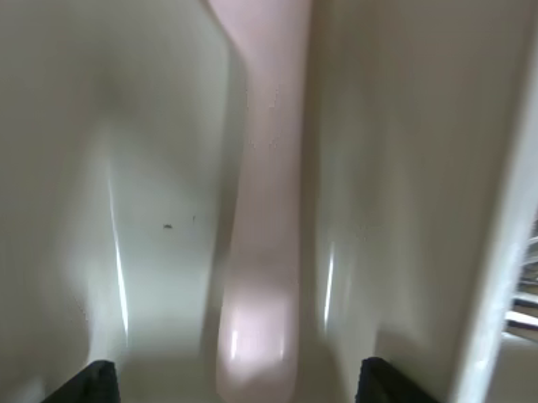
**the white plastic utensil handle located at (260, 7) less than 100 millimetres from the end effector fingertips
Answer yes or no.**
Yes

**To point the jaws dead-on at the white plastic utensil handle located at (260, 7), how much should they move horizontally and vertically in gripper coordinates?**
5 millimetres right, 73 millimetres up

